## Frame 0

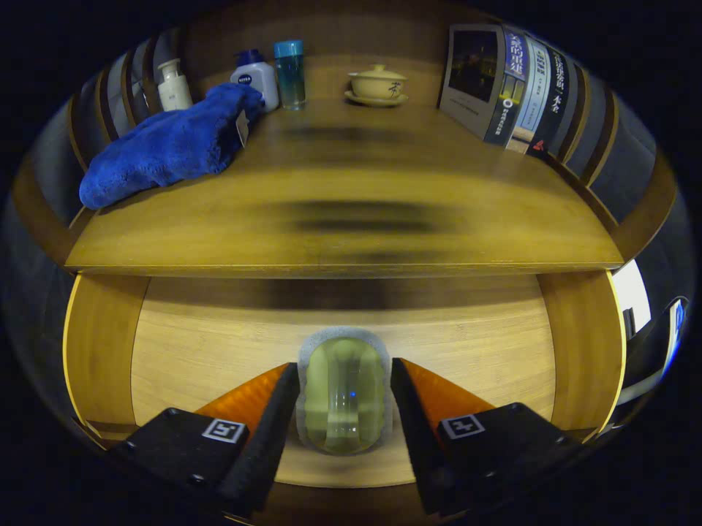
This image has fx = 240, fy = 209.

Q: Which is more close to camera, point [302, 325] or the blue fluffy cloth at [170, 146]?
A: I'd say the blue fluffy cloth at [170, 146].
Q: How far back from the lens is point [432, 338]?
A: Estimated at 0.183 m.
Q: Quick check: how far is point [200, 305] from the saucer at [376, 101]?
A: They're about 0.358 m apart.
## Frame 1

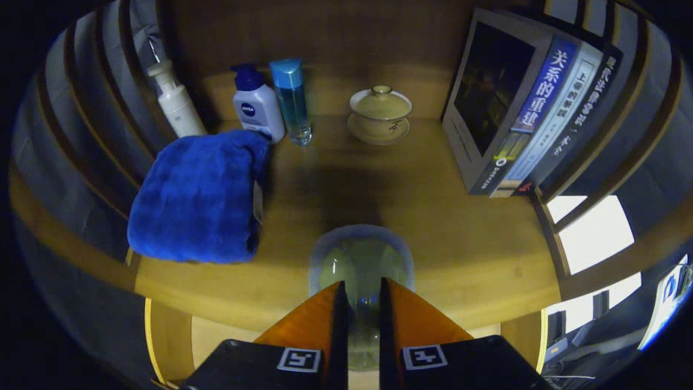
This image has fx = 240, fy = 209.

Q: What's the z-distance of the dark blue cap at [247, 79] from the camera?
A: It's 0.251 m away.
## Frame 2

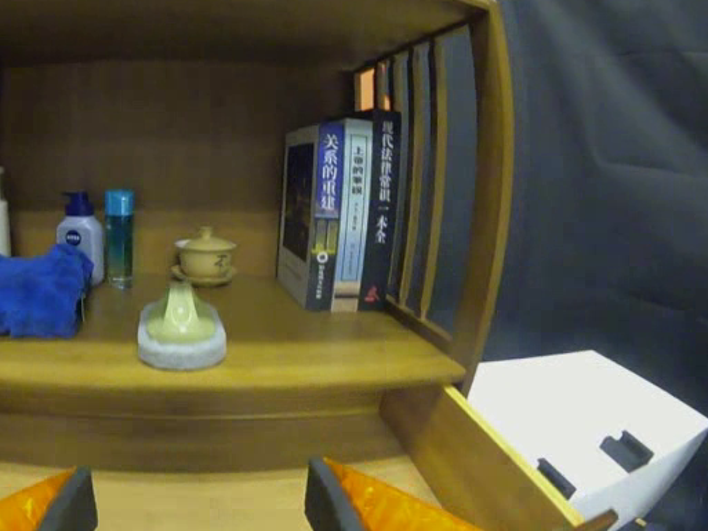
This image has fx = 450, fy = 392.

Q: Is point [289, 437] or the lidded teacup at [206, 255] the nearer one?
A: Pretty sure it's point [289, 437].
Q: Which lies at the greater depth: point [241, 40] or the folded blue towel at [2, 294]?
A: That would be point [241, 40].
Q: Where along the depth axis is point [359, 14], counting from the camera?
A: I'd estimate 0.384 m.
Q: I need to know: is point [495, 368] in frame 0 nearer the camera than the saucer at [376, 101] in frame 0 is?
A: Yes.
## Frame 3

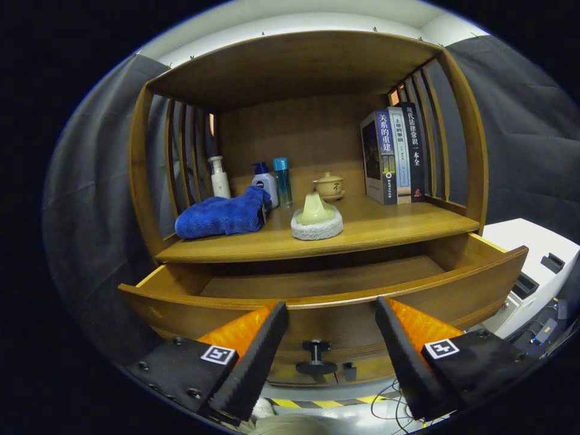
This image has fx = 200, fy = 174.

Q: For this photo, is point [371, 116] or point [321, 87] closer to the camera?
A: Point [371, 116] is closest.
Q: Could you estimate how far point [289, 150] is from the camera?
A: Maybe 0.549 m.
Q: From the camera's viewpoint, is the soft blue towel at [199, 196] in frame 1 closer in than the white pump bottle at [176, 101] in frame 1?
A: Yes.
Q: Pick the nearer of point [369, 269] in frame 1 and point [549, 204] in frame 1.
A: Going with point [369, 269] in frame 1.
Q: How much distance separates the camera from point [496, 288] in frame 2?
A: 0.386 m.
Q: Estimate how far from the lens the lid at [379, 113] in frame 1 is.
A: It's 0.283 m away.
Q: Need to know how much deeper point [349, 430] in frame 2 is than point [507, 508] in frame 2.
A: About 0.201 m further away.
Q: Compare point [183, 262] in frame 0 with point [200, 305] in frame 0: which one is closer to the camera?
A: Point [183, 262] in frame 0 is the nearer one.
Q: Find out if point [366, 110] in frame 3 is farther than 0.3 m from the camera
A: Yes.
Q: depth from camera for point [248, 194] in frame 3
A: 0.404 m, roughly.
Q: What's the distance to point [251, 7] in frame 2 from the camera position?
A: It's 0.362 m away.
